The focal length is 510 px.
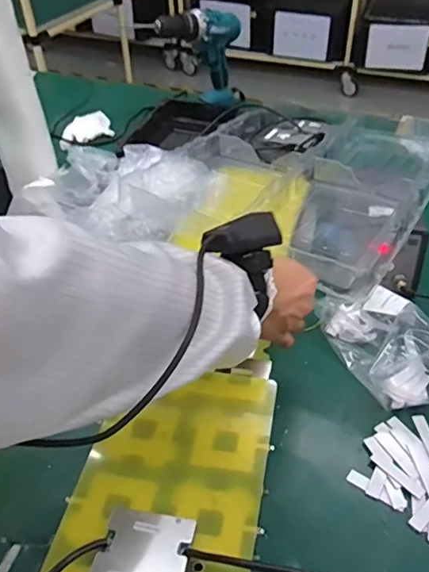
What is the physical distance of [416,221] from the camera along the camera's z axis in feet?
2.23

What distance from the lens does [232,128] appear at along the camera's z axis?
884 millimetres

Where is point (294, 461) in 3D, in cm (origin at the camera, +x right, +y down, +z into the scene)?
(8.9, 19.4, 54.3)

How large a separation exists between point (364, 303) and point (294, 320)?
19.1cm

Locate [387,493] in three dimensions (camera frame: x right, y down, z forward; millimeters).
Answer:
(180, 216, 503)

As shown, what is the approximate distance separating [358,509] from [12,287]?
1.395 feet

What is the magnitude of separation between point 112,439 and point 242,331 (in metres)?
0.14

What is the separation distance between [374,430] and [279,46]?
253.6 centimetres

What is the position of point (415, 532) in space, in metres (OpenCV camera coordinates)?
(0.199, 0.245, 0.475)

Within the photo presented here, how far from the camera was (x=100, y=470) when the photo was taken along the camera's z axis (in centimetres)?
39.0

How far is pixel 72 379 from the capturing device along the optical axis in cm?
28.5

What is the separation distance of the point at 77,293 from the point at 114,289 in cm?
2.7

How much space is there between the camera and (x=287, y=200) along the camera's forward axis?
72.4 centimetres

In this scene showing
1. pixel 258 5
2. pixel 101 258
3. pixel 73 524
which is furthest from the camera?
pixel 258 5

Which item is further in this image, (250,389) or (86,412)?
(250,389)

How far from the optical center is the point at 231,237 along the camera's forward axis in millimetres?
404

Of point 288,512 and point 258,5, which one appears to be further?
point 258,5

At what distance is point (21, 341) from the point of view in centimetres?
24.7

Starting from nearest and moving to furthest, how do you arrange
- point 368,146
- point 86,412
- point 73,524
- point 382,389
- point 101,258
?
point 101,258 → point 86,412 → point 73,524 → point 382,389 → point 368,146

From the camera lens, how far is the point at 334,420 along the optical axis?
580mm

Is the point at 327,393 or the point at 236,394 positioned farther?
the point at 327,393

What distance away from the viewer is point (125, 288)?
29.4 centimetres

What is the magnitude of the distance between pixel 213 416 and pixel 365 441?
0.22m
